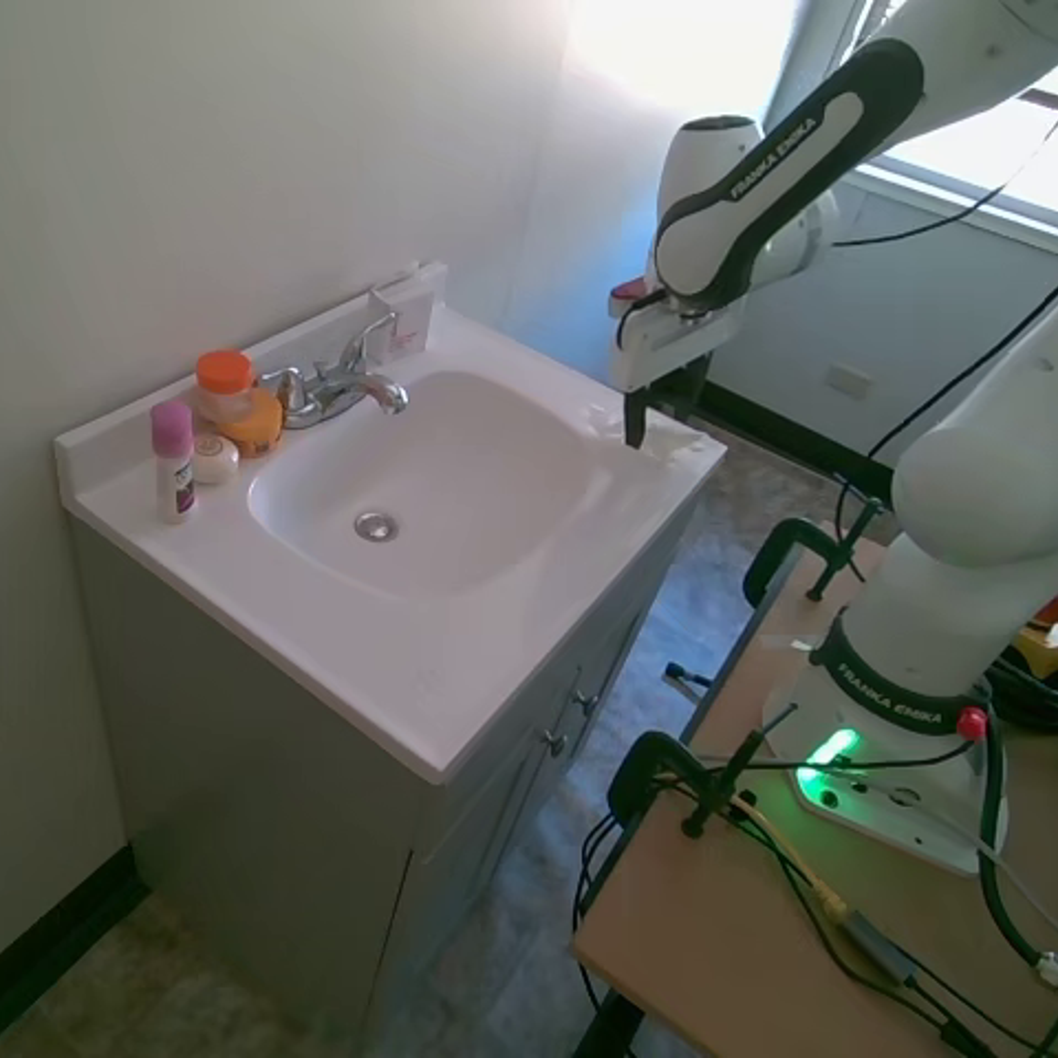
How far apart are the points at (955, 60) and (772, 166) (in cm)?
12.9
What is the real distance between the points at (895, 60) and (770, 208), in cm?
12.4
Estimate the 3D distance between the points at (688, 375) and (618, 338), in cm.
17.3
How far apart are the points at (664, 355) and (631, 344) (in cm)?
6.0
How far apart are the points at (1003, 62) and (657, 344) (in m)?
0.383
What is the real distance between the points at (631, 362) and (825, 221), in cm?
21.5
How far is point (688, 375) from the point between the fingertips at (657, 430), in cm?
7.3
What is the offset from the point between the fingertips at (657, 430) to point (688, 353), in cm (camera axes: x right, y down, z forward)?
1.2, -7.7, -7.9
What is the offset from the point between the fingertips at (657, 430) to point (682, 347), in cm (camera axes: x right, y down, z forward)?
-0.1, -8.1, -9.4
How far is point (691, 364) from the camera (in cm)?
101.4
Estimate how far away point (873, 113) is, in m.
0.615
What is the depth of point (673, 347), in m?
0.937
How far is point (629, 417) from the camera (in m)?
0.998
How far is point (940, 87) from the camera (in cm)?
59.9
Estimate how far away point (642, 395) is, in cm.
95.9
